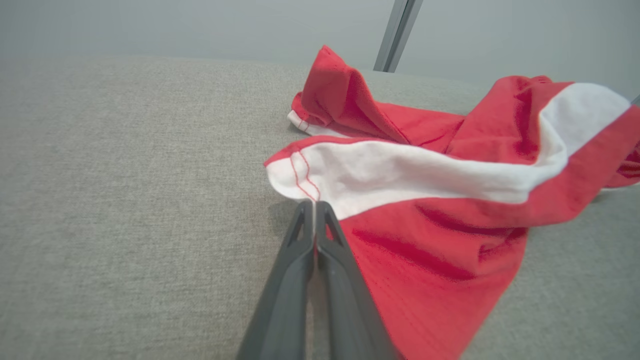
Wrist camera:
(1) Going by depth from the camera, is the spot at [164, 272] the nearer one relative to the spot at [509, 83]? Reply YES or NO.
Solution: YES
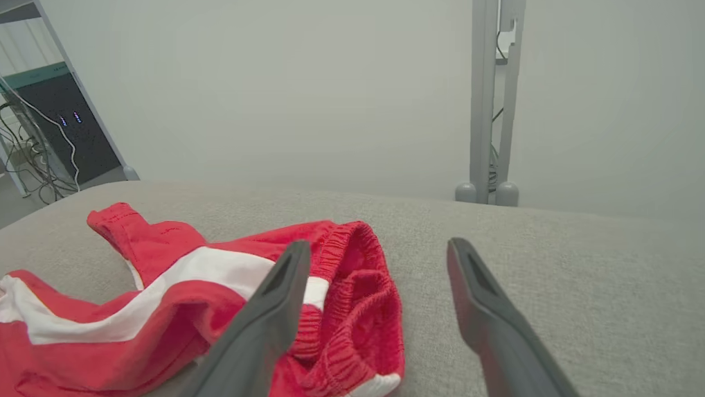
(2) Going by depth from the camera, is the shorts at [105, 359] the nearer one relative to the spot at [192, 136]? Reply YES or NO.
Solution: YES
